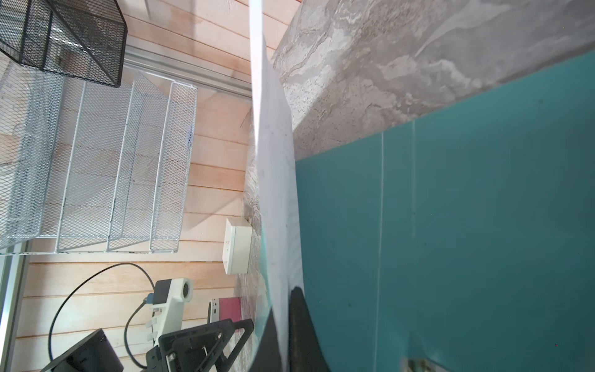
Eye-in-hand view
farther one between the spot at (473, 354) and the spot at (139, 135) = The spot at (139, 135)
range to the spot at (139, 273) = 19.9 inches
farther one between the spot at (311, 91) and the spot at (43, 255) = The spot at (43, 255)
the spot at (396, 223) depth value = 4.4 inches
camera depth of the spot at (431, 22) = 4.3 inches
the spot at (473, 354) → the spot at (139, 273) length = 24.2 inches
